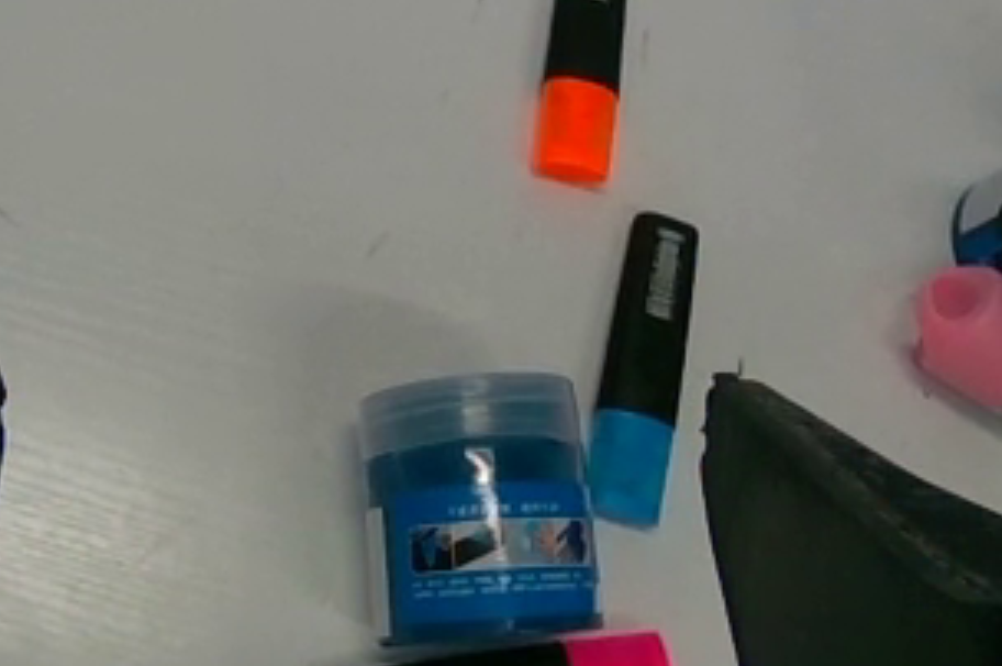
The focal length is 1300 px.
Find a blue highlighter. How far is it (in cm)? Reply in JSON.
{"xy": [647, 337], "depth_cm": 42.2}
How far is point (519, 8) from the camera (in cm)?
46.5
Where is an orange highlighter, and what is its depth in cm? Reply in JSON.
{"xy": [581, 67], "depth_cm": 44.7}
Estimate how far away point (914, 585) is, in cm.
8.6
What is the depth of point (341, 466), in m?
0.398
